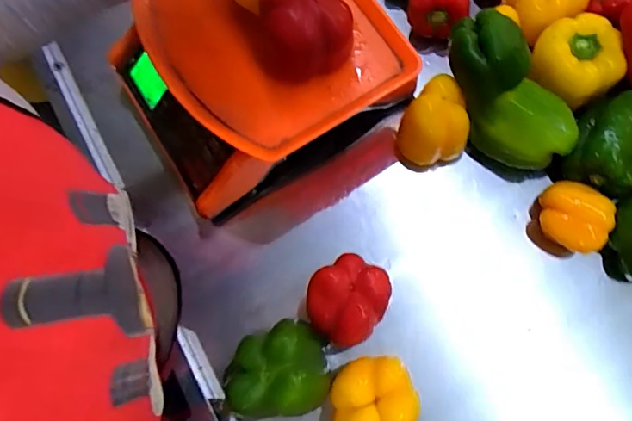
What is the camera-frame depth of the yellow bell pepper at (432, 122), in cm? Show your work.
Edge pixels: (435, 75), (434, 167)
True span across the view ≈ 10.4 cm
Span in pixels = √((435 - 434)² + (167 - 75)²) = 92 px
Focal length ≈ 480 px
Depth = focal length · true span / span in pixels = 480 · 10.4 / 92 = 54.3 cm
